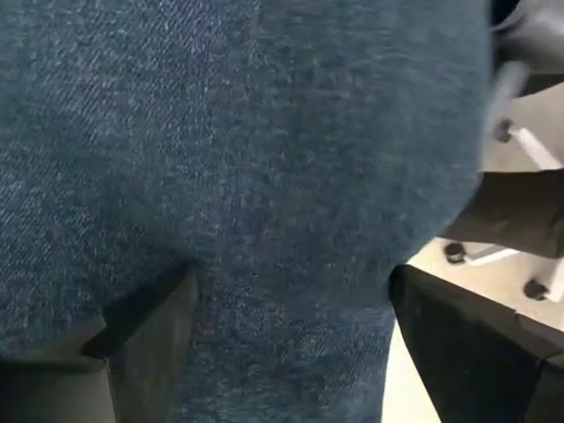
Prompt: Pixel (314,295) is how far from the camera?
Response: Around 0.107 m.

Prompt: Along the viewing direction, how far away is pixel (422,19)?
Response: About 0.110 m.

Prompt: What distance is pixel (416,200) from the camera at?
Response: It's 0.112 m away.

